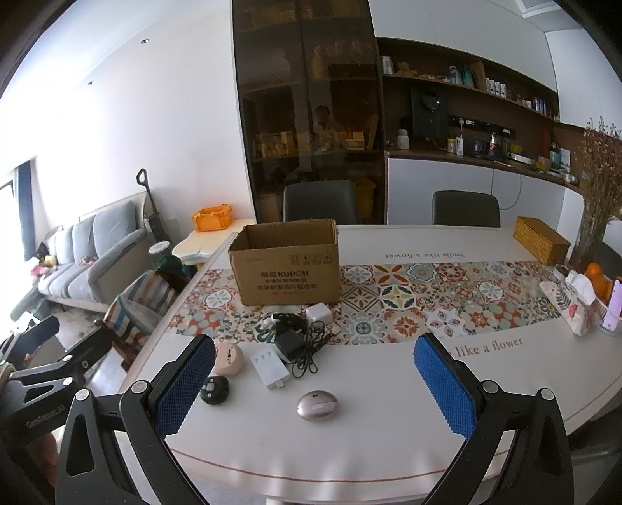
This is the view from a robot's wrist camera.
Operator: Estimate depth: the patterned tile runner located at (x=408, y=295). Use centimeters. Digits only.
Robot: 53.8
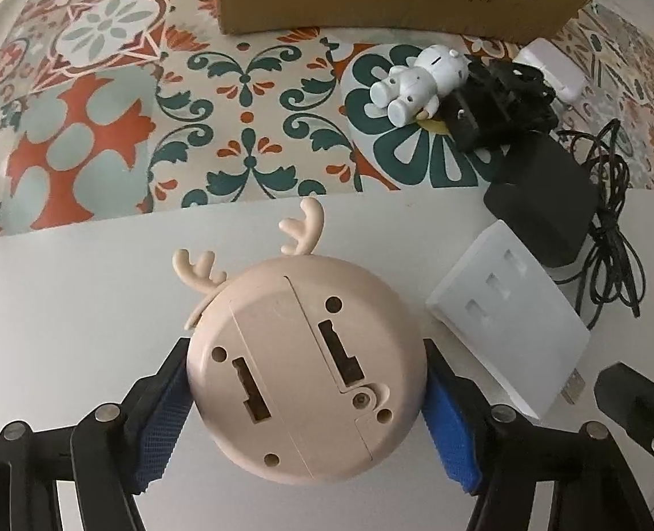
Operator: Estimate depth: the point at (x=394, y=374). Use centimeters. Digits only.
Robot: 8.9
